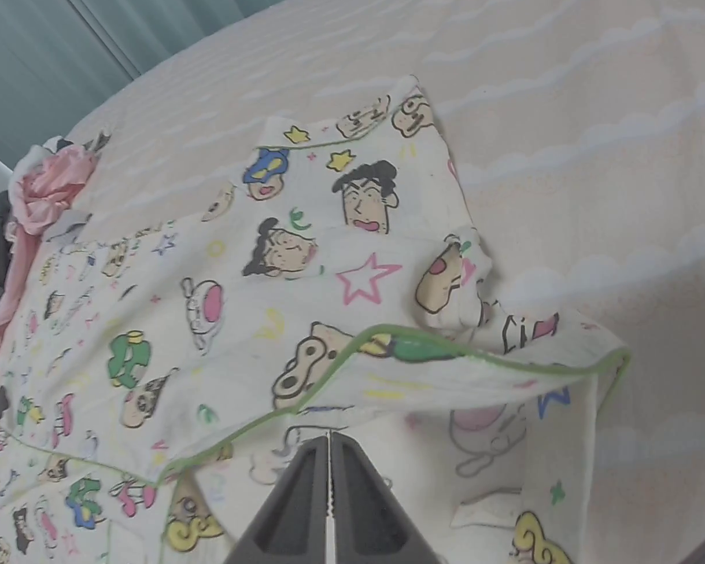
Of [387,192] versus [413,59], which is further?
[413,59]

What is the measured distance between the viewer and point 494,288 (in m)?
0.141

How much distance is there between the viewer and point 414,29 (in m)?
0.283

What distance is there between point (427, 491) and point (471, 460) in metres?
0.022

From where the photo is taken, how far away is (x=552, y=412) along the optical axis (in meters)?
0.104

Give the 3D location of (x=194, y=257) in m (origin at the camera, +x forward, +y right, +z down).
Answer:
(0.197, -0.114, -0.018)

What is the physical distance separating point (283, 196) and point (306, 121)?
4.20 inches

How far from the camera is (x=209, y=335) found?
17.4cm

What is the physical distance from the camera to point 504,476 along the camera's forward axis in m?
0.103

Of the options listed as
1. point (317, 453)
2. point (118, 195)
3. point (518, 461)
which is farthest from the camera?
point (118, 195)

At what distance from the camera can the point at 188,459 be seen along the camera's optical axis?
5.31 inches

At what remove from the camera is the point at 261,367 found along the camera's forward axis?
0.461 ft

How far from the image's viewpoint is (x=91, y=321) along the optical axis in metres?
0.222

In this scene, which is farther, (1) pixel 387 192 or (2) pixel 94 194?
(2) pixel 94 194

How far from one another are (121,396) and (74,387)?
79 mm

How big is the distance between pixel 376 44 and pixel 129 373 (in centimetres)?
42.0

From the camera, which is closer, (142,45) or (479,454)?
(479,454)

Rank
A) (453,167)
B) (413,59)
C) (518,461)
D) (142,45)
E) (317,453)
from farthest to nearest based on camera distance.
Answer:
1. (142,45)
2. (413,59)
3. (453,167)
4. (518,461)
5. (317,453)

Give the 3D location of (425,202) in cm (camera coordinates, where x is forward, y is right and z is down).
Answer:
(16.7, 4.2, -4.5)

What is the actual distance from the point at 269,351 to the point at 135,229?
24.7 centimetres

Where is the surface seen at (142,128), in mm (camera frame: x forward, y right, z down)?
(459, -403, -303)

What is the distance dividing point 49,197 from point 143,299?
1.640 ft

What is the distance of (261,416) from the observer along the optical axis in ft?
0.425
